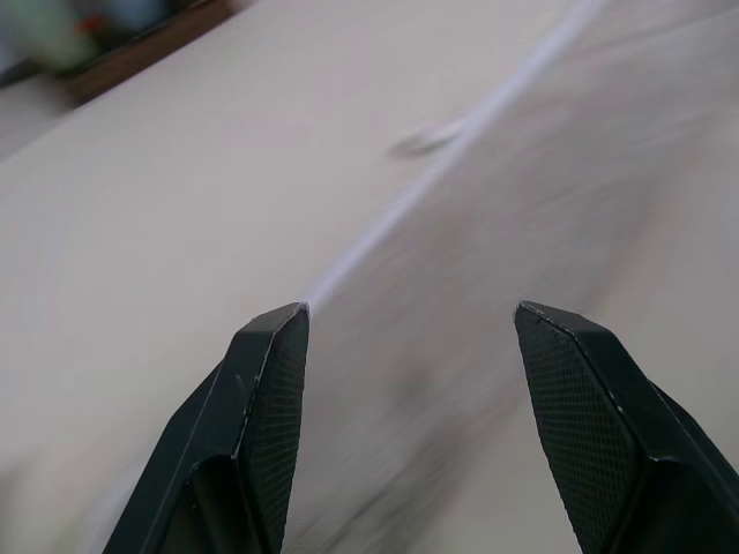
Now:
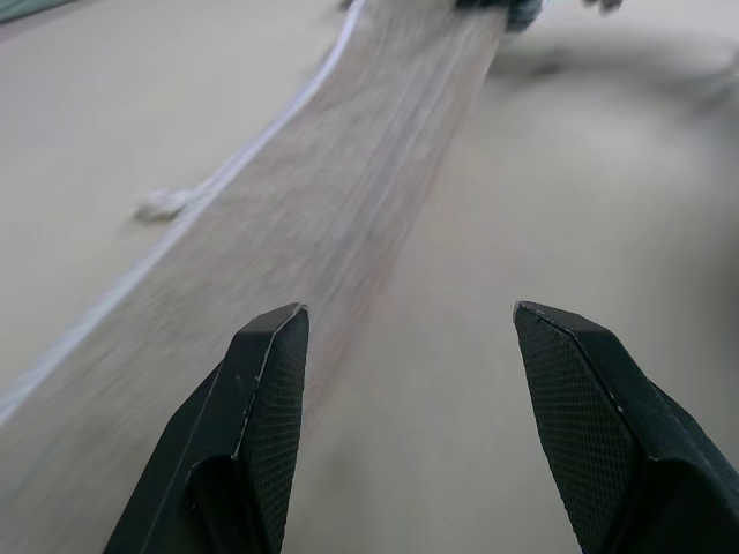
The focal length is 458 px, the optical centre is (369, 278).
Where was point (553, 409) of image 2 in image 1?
on the gripper
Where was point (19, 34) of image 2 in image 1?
out of view
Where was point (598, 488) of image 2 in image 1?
on the gripper
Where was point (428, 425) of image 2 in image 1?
[737, 291]
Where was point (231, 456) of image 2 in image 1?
on the gripper
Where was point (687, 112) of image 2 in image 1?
out of view
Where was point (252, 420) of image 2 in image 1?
on the gripper
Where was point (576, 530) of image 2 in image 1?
on the gripper
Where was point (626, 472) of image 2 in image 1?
on the gripper
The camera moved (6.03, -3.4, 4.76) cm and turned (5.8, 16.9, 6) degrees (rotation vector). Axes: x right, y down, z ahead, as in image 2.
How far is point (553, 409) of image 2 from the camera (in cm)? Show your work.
In image 1: it moves with the camera, so can't triangulate
Estimated depth ≈ 8.3 cm
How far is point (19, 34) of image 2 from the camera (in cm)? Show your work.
In image 1: out of view, so can't triangulate
Estimated depth ≈ 43.5 cm
